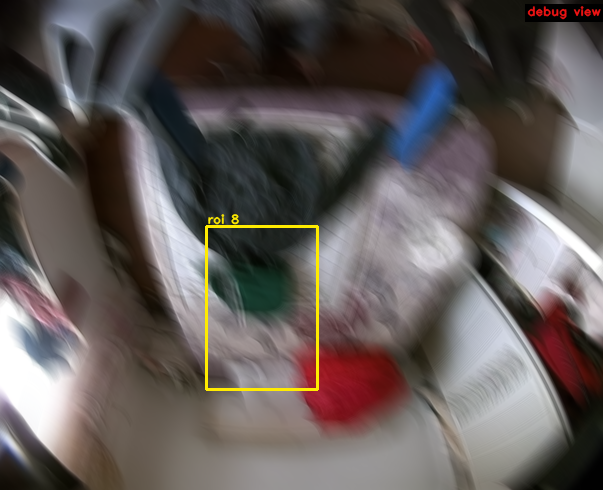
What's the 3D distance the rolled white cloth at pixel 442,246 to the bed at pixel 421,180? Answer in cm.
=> 29.3 cm
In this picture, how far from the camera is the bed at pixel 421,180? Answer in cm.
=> 76.0 cm
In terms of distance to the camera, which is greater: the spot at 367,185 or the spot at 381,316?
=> the spot at 381,316
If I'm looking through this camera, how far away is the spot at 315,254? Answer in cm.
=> 91.1 cm
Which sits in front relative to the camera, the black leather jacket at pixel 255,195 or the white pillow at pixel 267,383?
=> the black leather jacket
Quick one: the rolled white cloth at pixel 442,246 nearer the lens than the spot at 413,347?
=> yes
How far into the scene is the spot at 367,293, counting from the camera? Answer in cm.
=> 105.5 cm
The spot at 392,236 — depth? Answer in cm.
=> 88.9 cm
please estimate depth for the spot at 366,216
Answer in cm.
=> 83.3 cm
